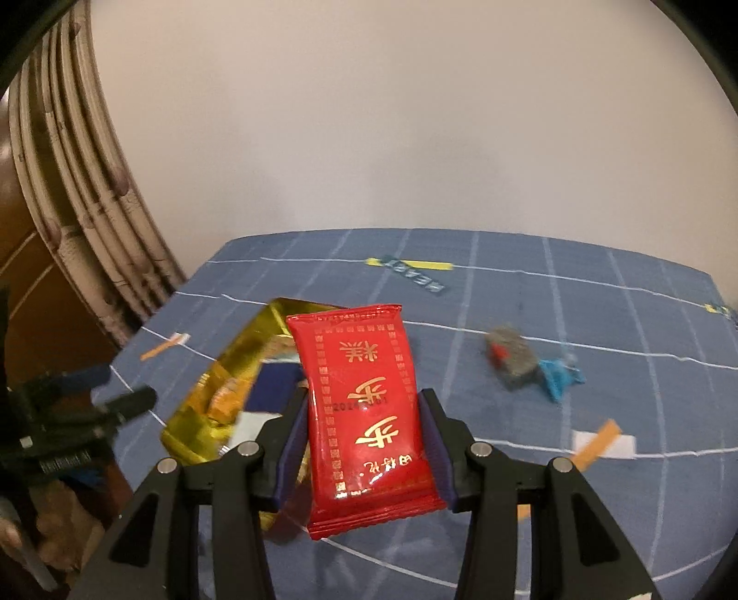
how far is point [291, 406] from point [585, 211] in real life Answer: ~50.4 cm
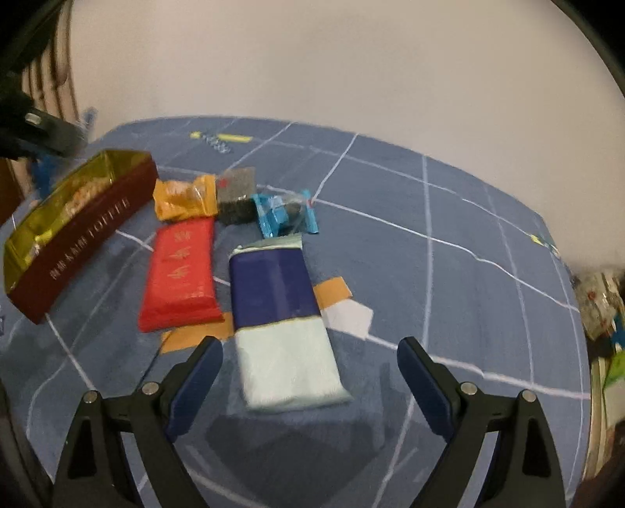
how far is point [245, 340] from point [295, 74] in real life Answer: ~44.9 cm
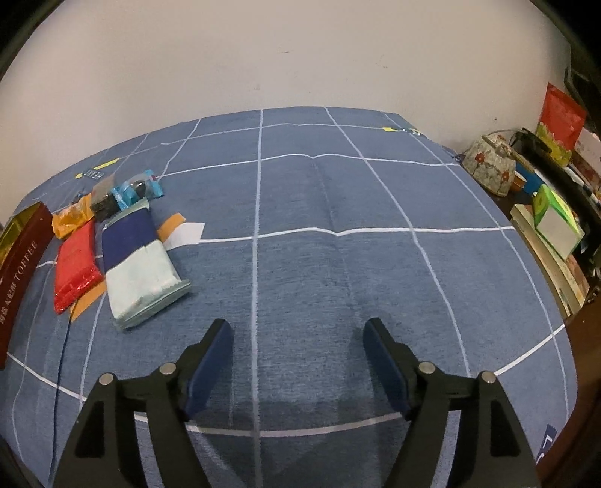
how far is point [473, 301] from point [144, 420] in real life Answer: ~22.5 cm
